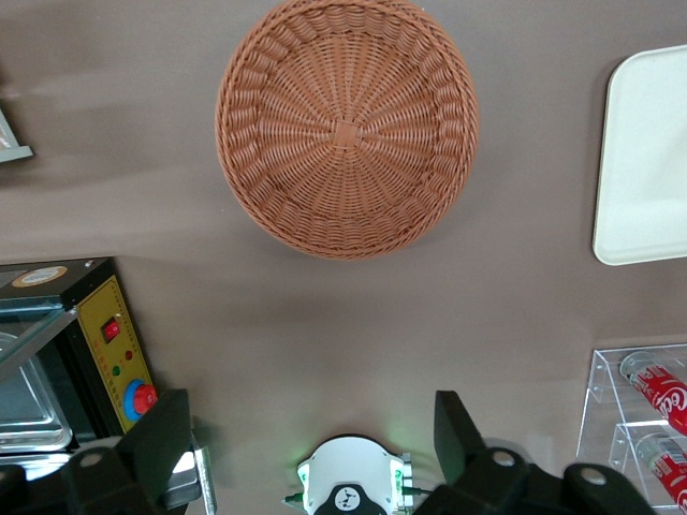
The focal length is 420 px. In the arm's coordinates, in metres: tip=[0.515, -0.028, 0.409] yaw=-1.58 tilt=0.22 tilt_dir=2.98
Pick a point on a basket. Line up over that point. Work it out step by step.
Basket: at (346, 128)
Going straight down, the gripper lands at: (344, 187)
Error right in the picture: about 0.002 m
Error up in the picture: about 0.073 m
Picture right, in the arm's axes = (cos(yaw), sin(yaw)) = (cos(-1.58), sin(-1.58)) = (-0.009, -1.000)
Picture up, in the arm's axes = (-sin(yaw), cos(yaw)) = (1.000, -0.009)
Move = error right * picture right + error up * picture up = 0.002 * (-0.009, -1.000) + 0.073 * (1.000, -0.009) = (0.073, -0.003) m
Goal = tip + move = (0.515, -0.028) + (0.073, -0.003) = (0.588, -0.031) m
Length of the move = sqrt(0.073^2 + (-0.003)^2) = 0.073 m
Lined up before the move (within 0.02 m)? 0.073 >= 0.02, so no
